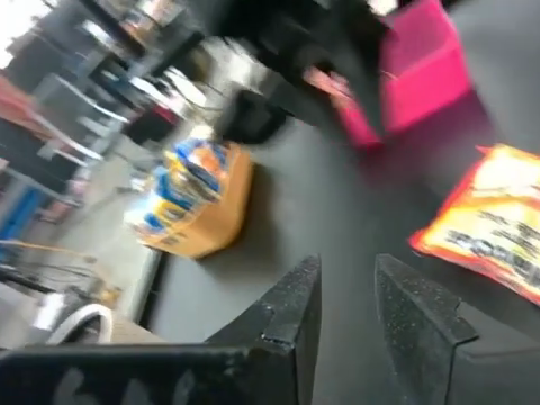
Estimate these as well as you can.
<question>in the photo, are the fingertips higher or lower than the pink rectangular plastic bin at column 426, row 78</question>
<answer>lower</answer>
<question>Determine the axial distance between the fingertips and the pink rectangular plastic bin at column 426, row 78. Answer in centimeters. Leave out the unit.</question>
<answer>30.6</answer>
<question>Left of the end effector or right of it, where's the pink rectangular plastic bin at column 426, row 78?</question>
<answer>right</answer>
